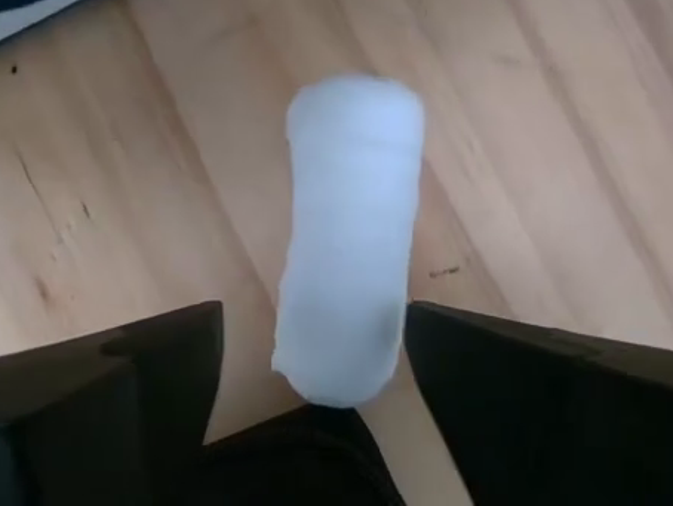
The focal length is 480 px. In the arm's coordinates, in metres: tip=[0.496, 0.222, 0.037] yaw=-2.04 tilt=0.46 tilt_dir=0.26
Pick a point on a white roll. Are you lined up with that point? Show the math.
White roll: pixel (349, 239)
Spot straight below the gripper: (321, 325)
Error right in the picture ~ 0.006 m
Error up in the picture ~ 0.020 m
Picture right, in the arm's axes = (cos(yaw), sin(yaw)) = (cos(-2.04), sin(-2.04)) = (-0.452, -0.892)
Picture up, in the arm's axes = (-sin(yaw), cos(yaw)) = (0.892, -0.452)
Move = error right * picture right + error up * picture up = 0.006 * (-0.452, -0.892) + 0.020 * (0.892, -0.452) = (0.015, -0.014) m
Goal = tip + move = (0.496, 0.222) + (0.015, -0.014) = (0.511, 0.208) m
Length of the move = sqrt(0.015**2 + (-0.014)**2) = 0.021 m
Lined up (within 0.02 m)? 0.021 >= 0.02, so no
